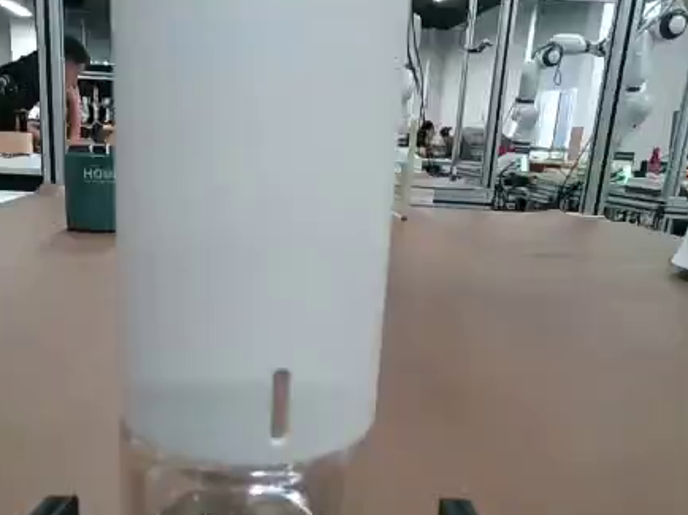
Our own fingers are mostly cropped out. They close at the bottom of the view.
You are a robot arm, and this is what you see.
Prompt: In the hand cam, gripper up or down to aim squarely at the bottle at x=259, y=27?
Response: up

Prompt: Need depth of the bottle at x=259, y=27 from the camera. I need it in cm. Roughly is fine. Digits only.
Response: 11

